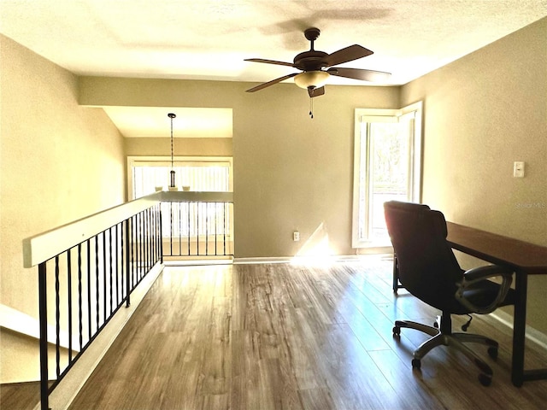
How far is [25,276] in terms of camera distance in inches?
123

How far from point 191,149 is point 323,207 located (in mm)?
2809

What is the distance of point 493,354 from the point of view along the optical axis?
2.23m

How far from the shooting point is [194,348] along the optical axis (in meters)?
2.33

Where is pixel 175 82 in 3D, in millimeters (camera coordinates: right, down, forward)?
(-1234, -1547, 4234)

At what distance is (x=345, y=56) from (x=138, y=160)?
4.61 meters

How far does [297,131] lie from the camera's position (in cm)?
448

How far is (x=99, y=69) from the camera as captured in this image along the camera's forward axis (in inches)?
151

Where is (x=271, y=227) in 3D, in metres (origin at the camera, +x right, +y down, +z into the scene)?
(-0.03, 0.30, 4.52)

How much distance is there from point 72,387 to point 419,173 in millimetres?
4014

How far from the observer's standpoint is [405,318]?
111 inches

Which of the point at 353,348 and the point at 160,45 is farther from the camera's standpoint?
the point at 160,45

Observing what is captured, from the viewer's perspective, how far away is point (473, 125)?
10.4 ft

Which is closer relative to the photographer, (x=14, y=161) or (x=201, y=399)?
(x=201, y=399)

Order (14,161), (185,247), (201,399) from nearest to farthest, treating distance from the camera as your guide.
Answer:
(201,399) → (14,161) → (185,247)

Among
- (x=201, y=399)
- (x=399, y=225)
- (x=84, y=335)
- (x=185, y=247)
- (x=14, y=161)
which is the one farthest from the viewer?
(x=185, y=247)

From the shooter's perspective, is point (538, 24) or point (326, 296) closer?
point (538, 24)

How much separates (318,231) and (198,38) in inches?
110

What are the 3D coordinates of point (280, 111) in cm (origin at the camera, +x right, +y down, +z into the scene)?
(10, -123, 443)

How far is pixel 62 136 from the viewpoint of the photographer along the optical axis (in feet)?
12.5

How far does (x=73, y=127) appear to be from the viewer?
13.2 feet

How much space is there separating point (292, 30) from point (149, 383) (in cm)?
273

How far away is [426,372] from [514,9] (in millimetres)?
2537
